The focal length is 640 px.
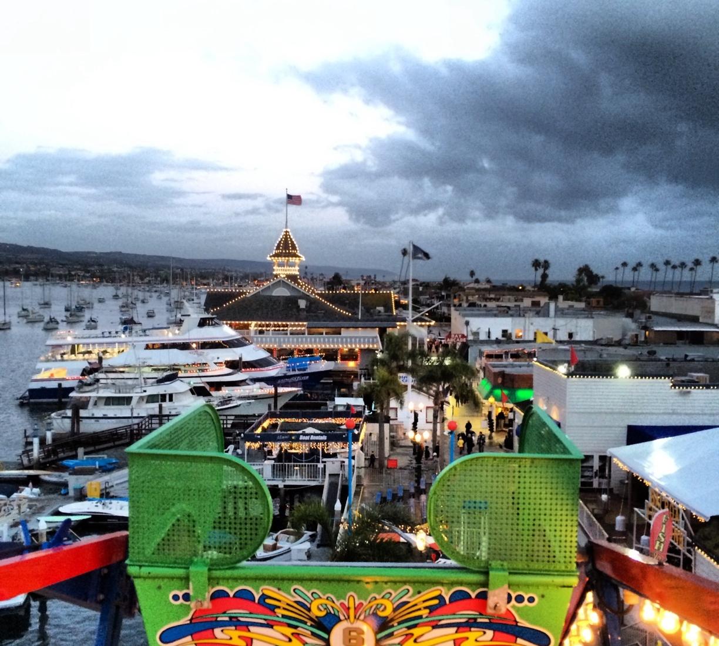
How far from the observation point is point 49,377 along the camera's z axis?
44719mm

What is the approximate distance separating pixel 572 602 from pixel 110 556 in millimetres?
3058

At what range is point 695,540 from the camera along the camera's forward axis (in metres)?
11.7

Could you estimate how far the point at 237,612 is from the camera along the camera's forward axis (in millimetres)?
4102

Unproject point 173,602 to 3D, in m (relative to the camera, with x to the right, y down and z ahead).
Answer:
(-1.21, 1.82, 4.15)

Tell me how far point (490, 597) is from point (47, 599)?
1822cm

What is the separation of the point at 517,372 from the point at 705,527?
16.9 meters

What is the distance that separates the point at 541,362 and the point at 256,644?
68.5ft

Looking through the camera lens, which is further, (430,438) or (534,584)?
(430,438)

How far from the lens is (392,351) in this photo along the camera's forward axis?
27094 millimetres

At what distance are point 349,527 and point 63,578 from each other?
1051 centimetres

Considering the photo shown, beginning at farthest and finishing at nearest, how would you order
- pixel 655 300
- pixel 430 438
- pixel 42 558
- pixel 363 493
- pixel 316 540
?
pixel 655 300, pixel 430 438, pixel 363 493, pixel 316 540, pixel 42 558

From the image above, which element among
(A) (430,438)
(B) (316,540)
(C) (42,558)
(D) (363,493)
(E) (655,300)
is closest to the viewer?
(C) (42,558)

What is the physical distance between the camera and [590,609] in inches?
209

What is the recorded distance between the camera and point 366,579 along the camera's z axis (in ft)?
13.4

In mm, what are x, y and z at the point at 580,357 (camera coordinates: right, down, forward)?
(9715, 1535, 28062)

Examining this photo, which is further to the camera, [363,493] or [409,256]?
[409,256]

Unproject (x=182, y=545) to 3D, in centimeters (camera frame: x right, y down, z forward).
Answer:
(-114, 144, 414)

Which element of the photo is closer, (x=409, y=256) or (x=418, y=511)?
(x=418, y=511)

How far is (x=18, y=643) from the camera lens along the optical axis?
658 inches

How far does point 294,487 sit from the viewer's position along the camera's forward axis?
78.3ft

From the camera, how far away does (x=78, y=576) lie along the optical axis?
4227 mm

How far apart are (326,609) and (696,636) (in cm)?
348
